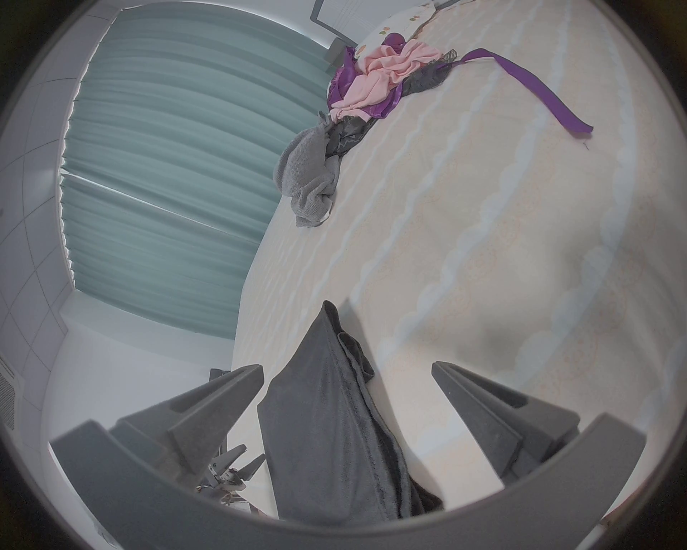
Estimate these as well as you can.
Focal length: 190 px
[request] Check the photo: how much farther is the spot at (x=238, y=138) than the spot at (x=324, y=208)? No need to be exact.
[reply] Approximately 74 cm.
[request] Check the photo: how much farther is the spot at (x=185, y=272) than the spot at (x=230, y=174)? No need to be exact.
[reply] Approximately 36 cm.
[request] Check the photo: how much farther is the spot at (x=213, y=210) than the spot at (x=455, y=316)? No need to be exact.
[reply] Approximately 122 cm.
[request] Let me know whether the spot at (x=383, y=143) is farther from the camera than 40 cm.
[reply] No.
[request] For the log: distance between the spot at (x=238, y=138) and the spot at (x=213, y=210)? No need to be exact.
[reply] It comes to 62 cm.
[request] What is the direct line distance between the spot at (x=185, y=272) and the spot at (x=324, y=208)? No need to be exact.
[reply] Around 203 cm.
